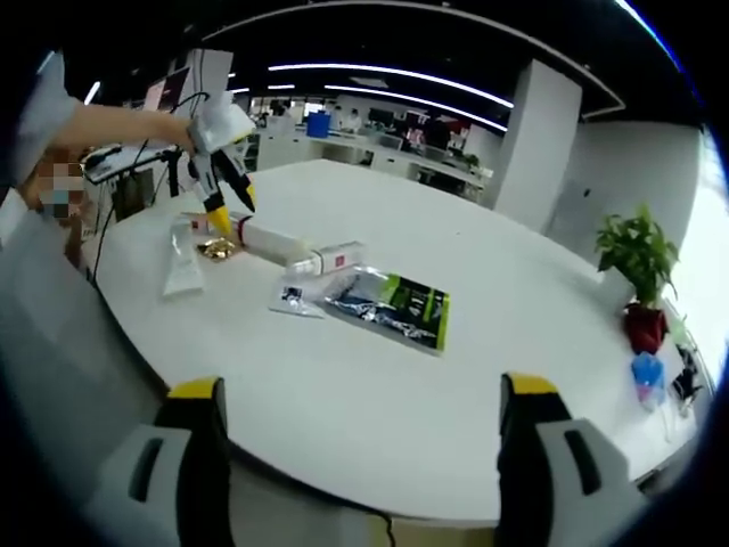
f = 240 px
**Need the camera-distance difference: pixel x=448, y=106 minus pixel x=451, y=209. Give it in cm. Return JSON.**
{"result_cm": 327}

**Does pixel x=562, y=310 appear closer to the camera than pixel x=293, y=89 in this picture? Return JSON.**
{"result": true}

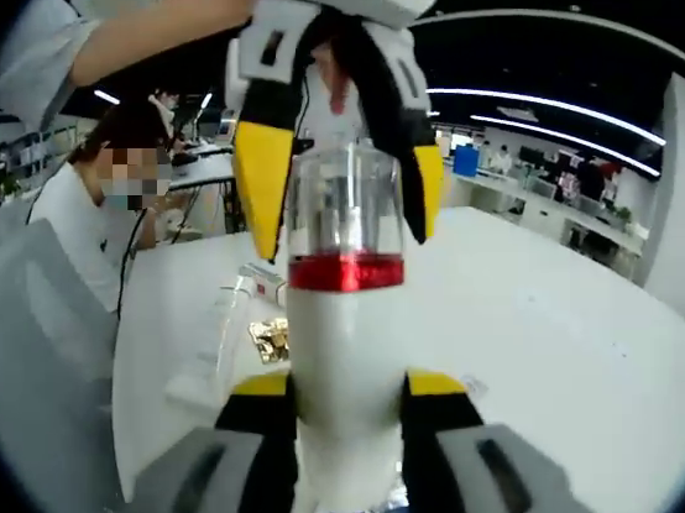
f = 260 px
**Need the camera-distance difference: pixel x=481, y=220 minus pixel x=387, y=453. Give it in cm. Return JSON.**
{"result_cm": 75}

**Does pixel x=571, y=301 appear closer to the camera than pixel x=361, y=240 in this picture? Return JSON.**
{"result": false}

